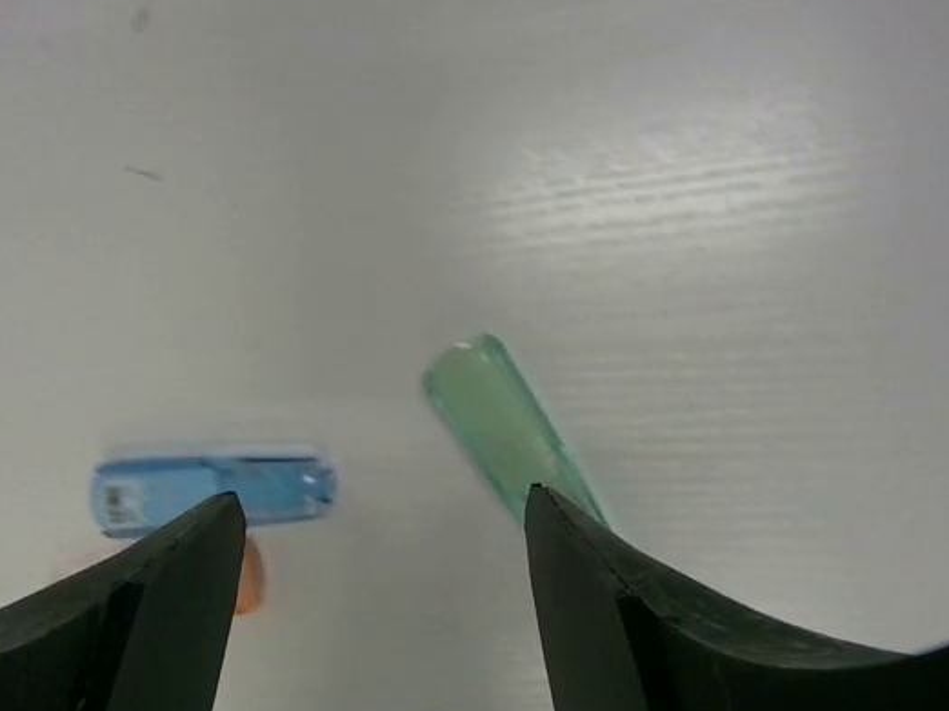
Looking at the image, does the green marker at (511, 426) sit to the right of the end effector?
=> yep
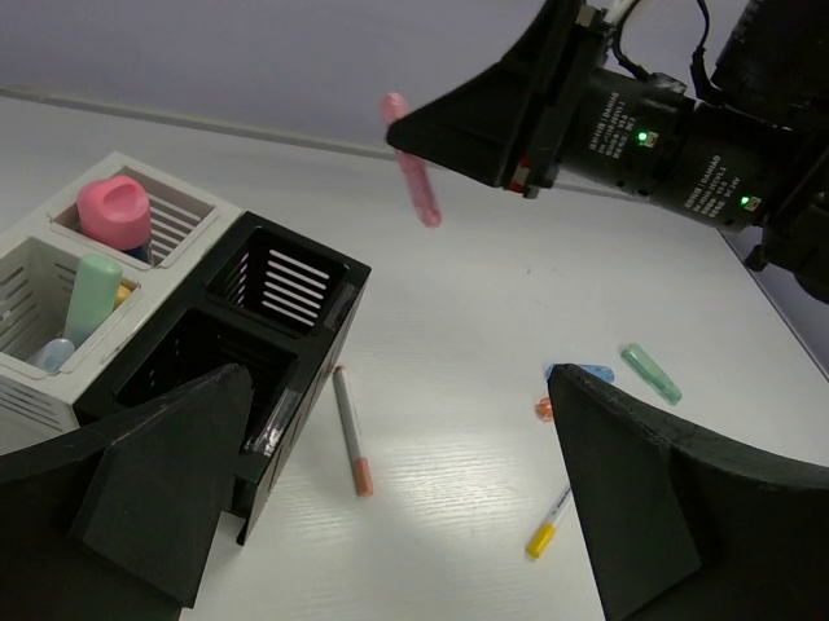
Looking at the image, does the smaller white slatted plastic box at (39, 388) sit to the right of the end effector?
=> nope
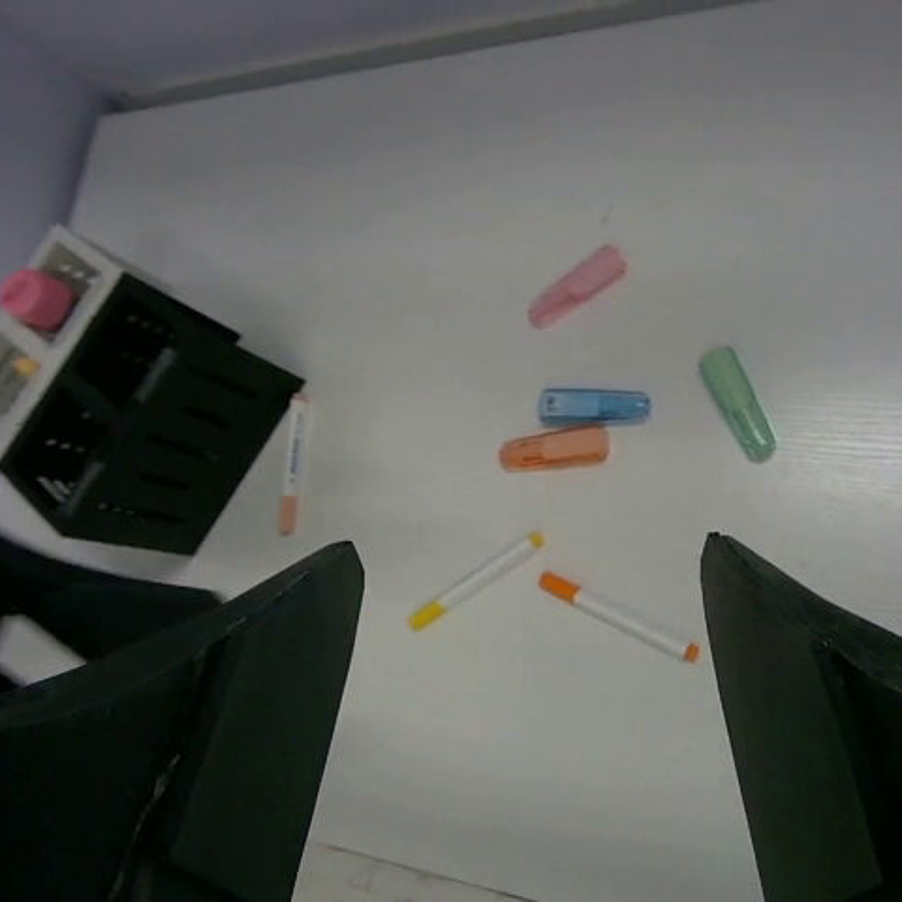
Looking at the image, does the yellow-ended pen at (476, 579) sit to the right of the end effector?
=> nope
